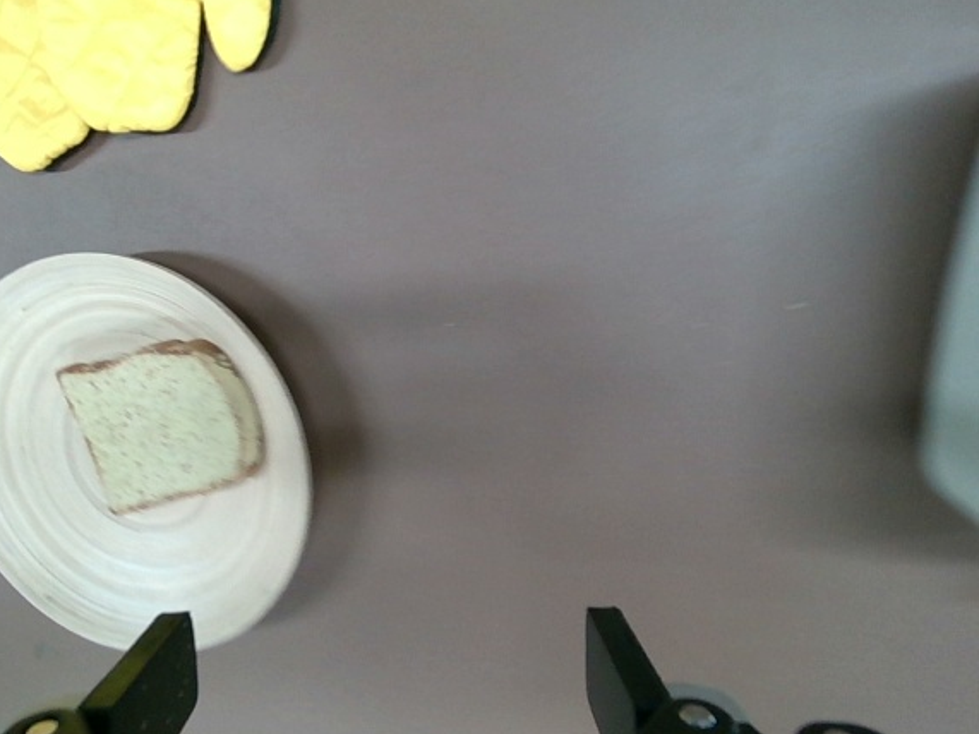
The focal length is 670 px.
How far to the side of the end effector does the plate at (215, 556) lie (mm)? left 148 mm
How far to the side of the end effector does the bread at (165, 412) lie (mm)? left 172 mm
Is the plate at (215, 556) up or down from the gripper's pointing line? down
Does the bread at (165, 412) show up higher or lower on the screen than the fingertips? higher
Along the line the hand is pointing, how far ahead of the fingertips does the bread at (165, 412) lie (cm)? 29.6 cm
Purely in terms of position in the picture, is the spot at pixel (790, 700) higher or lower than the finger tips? lower
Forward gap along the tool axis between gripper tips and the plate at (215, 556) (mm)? 315 mm
